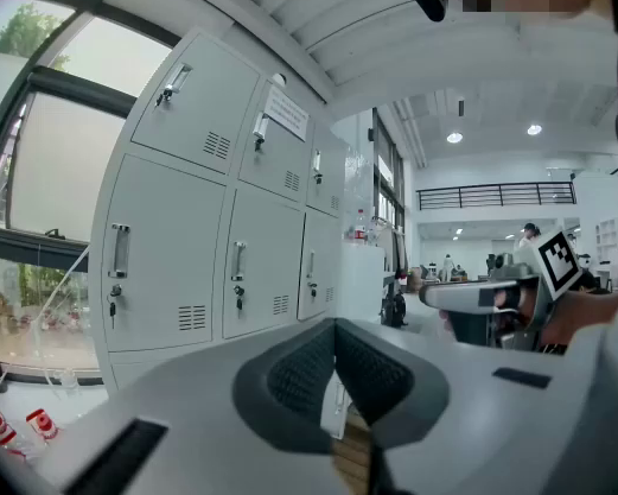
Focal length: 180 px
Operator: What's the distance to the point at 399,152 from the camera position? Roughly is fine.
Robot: About 5.07 m.
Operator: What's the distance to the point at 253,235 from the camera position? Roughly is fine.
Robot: About 0.54 m.
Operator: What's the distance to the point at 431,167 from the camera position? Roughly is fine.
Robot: About 5.13 m.
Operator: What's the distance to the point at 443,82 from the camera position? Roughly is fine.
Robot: About 0.84 m.
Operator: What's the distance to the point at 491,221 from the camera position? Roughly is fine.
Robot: About 3.80 m.
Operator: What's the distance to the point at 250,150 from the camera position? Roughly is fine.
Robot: About 0.51 m.
